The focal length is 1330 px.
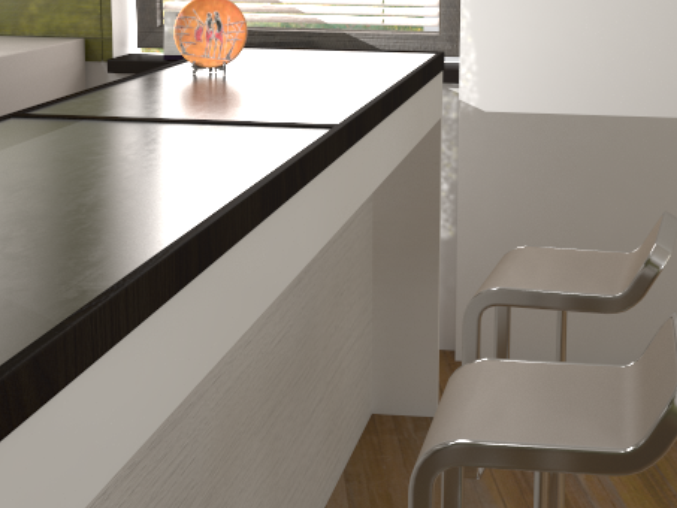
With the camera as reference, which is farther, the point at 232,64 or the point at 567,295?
the point at 232,64

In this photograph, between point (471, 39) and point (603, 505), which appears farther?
point (471, 39)

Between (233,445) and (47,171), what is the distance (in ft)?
2.63

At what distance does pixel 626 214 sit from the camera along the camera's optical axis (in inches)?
174

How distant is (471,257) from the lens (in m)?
4.56

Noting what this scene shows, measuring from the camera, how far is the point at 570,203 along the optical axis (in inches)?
175

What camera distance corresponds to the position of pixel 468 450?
202 cm

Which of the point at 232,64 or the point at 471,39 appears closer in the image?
the point at 232,64

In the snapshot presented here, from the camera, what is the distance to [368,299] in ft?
13.2

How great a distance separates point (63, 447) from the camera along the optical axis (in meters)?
1.30

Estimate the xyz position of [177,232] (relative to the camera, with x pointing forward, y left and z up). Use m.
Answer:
(1.68, 0.20, 0.03)

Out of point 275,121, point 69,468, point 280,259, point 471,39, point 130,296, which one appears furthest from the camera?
point 471,39

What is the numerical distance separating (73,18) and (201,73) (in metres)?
1.59

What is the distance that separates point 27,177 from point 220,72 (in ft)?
4.55

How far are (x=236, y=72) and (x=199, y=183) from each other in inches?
56.3

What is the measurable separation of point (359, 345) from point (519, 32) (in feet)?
3.97

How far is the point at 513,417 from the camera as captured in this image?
6.94ft

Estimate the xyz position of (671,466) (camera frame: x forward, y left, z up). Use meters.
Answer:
(3.74, -0.95, -0.61)

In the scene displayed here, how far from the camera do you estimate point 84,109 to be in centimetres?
272

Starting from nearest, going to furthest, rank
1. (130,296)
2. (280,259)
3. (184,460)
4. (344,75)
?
(130,296), (280,259), (184,460), (344,75)

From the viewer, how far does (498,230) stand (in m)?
4.52

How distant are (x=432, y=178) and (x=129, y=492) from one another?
2.05m

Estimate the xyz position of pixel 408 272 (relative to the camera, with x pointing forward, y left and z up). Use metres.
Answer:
(4.05, -0.21, -0.06)
